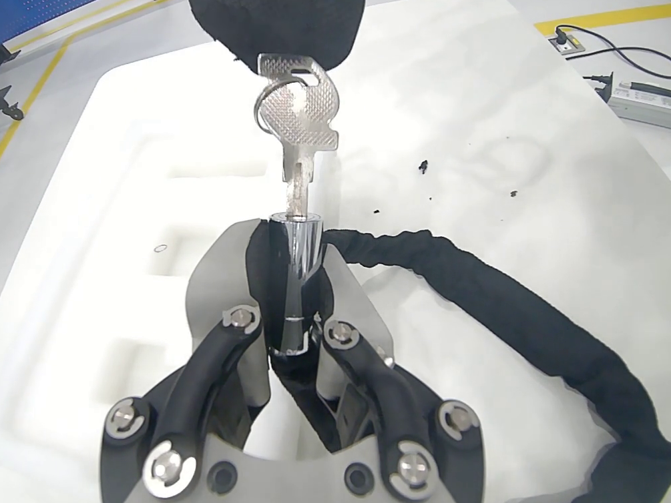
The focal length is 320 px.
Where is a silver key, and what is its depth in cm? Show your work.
Pixel: (296, 111)
Edges: (295, 217), (298, 56)
Span in the image = √((298 − 295)² + (217 − 56)²) = 161 px
Real span ≈ 4.8 cm
Depth = focal length × real span ÷ span in the image = 320 × 4.8 ÷ 161 = 9.5 cm
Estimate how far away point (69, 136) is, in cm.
164.1
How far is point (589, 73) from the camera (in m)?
1.059
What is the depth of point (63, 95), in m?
1.932
